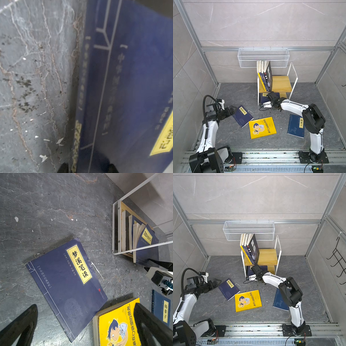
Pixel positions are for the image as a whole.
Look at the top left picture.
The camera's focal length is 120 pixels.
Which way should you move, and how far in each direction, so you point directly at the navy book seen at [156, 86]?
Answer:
Roughly 48 mm right and 59 mm up.
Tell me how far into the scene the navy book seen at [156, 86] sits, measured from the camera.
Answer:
Roughly 83 mm from the viewpoint.
